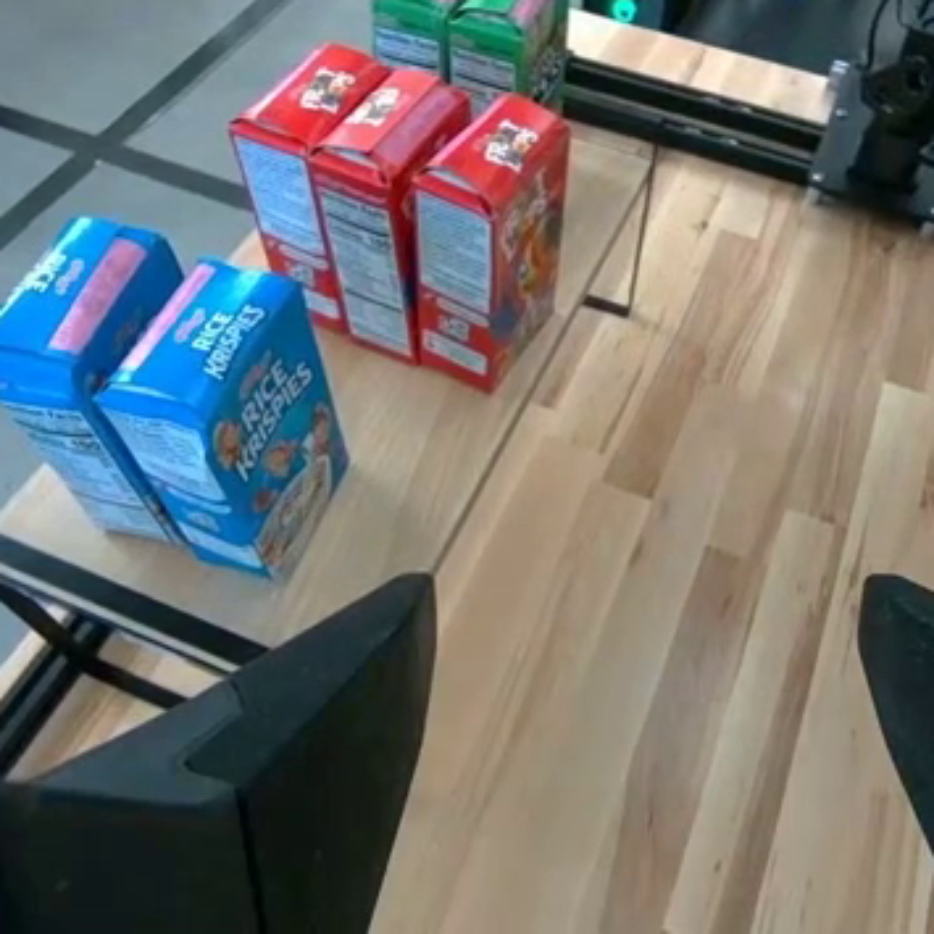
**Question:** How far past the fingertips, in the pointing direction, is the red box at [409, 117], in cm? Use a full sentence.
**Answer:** The approach-axis offset between the TCP and the red box at [409, 117] is 30.6 centimetres.

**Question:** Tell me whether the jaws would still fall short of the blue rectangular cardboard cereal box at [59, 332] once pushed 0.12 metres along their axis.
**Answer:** yes

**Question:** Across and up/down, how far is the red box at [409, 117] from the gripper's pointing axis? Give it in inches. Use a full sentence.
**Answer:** The in-plane displacement from the gripper axis to the red box at [409, 117] amounts to 3.4 inches left and 2.9 inches up.

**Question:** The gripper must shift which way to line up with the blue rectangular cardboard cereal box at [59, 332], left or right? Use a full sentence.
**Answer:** Measured against the claw, the blue rectangular cardboard cereal box at [59, 332] lies left.

